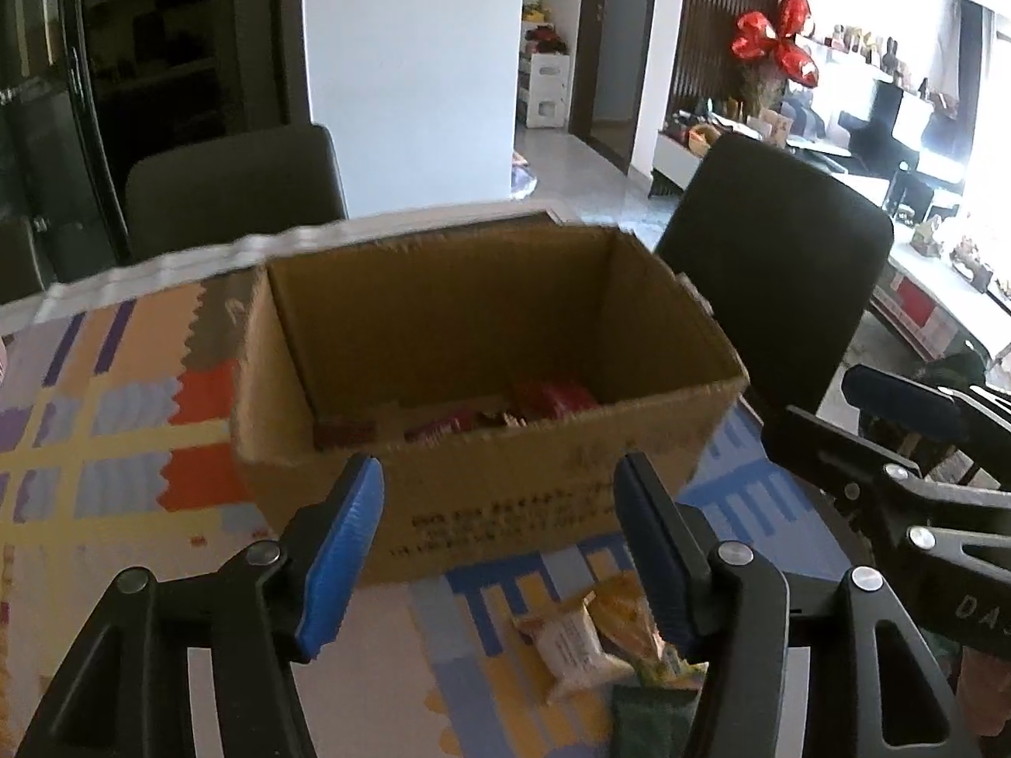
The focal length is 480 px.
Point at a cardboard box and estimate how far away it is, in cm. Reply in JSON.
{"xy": [489, 433], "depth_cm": 17.4}
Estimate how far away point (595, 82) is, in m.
3.16
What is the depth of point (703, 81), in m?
2.12
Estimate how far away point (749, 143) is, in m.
0.67
